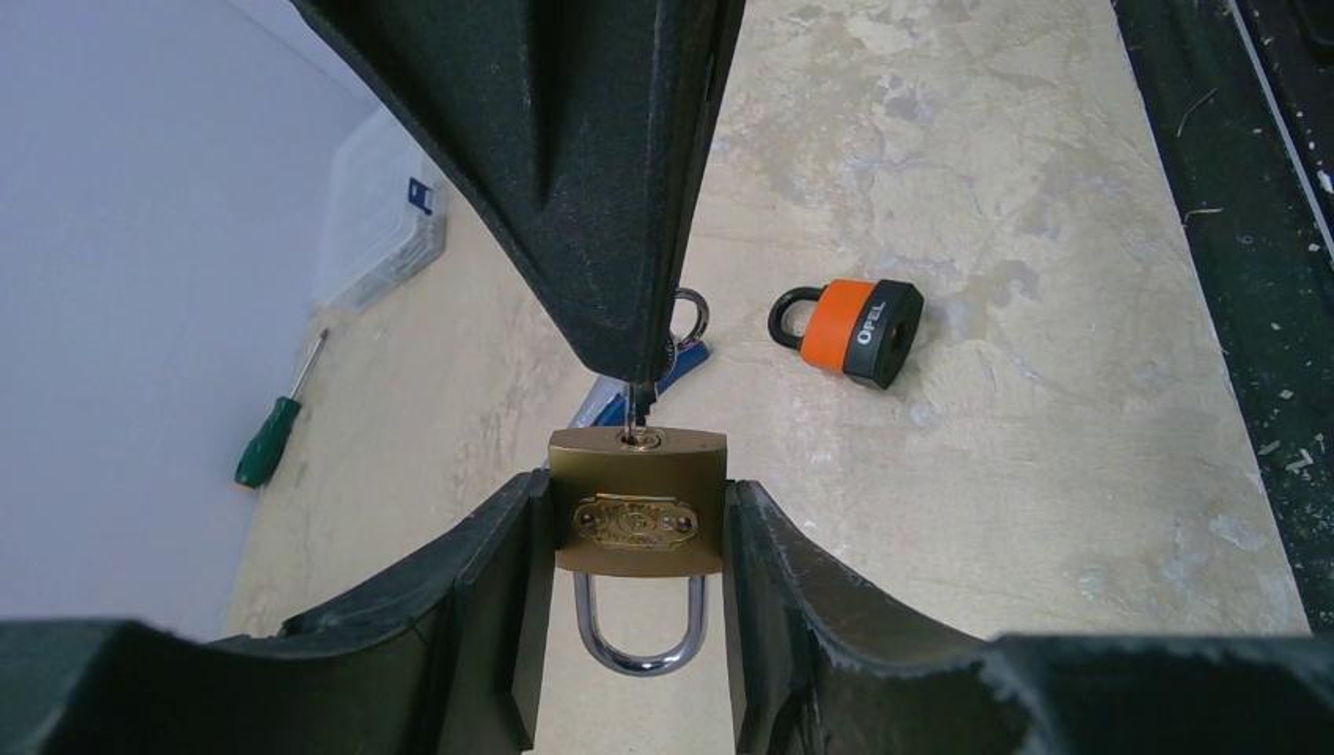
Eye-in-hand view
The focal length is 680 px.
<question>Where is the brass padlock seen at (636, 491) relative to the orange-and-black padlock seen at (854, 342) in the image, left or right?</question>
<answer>left</answer>
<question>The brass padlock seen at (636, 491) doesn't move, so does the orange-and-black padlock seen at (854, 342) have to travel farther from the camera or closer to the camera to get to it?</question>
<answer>closer</answer>
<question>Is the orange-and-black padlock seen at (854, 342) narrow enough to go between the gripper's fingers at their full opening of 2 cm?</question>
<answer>no</answer>
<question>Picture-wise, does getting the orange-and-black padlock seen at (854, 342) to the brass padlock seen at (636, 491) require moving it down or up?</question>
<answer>down</answer>
